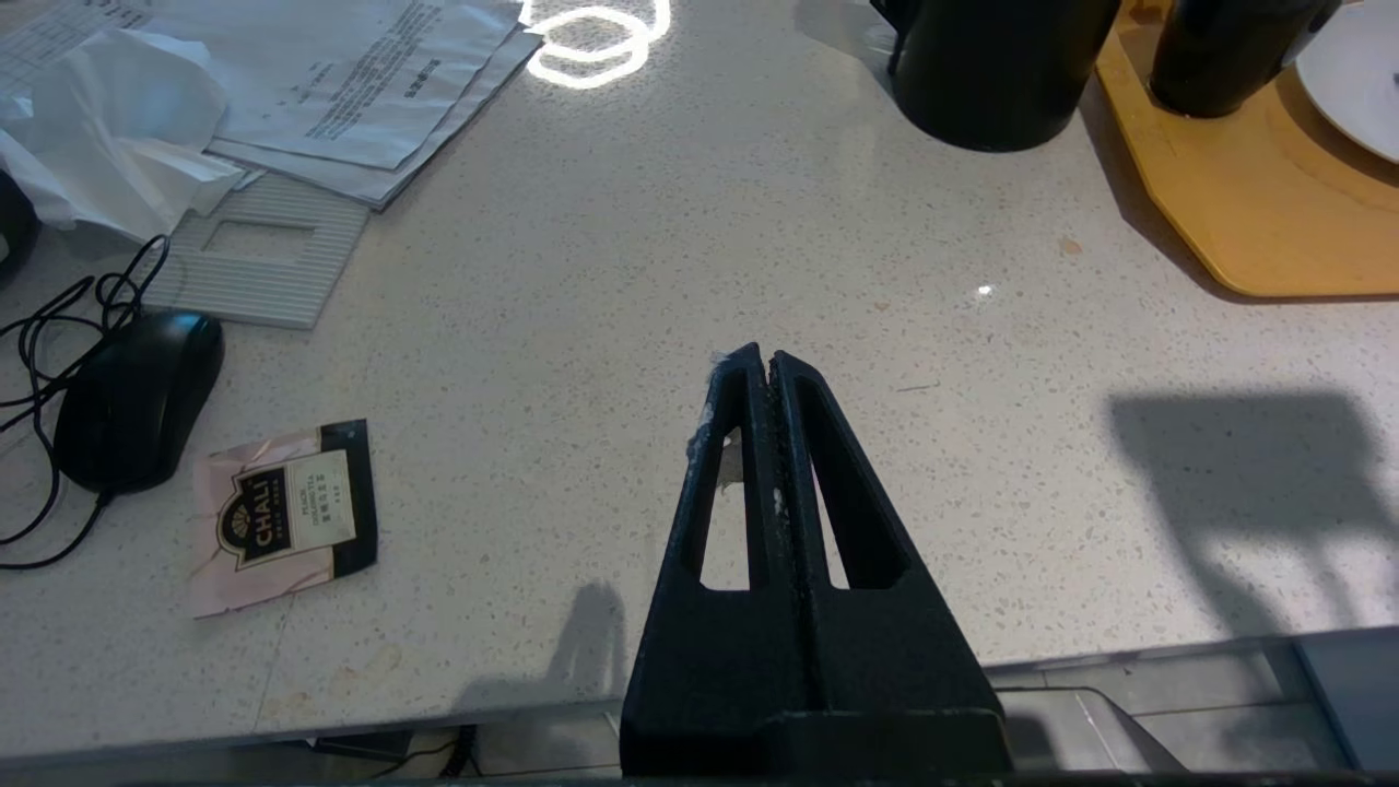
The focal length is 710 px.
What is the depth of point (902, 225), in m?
0.465
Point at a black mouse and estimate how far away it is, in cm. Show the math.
Pixel: (138, 386)
Edges: (92, 490), (172, 311)
Size in pixels = sqrt((172 - 92)^2 + (490 - 311)^2) = 196 px
Actual size: about 10.6 cm
Distance from the camera = focal length * actual size / size in pixels = 710 * 10.6 / 196 = 38.4 cm
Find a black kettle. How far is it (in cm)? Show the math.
Pixel: (992, 58)
Edges: (890, 75), (1089, 75)
Size in pixels = 1089 - 890 = 199 px
Actual size: about 13.0 cm
Distance from the camera = focal length * actual size / size in pixels = 710 * 13.0 / 199 = 46.4 cm
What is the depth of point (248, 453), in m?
0.383
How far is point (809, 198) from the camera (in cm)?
47.8
